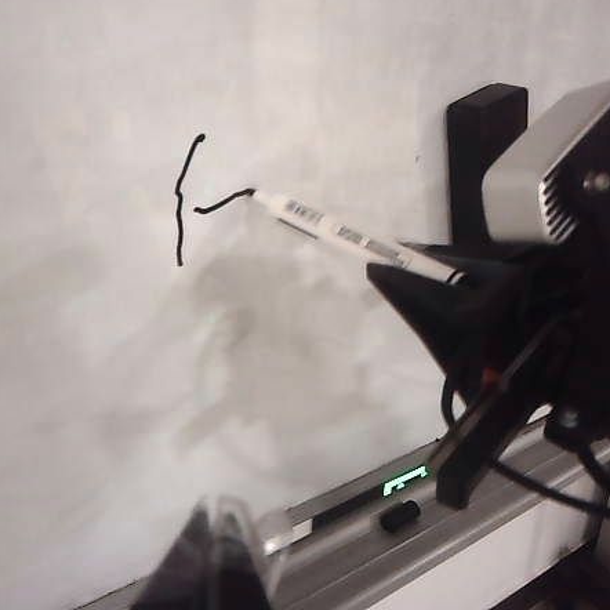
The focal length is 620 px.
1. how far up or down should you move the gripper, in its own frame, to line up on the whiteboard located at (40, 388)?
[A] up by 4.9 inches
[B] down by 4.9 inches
B
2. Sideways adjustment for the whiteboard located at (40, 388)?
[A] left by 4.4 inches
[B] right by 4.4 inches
A
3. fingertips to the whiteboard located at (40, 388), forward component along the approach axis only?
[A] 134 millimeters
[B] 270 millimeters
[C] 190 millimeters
C
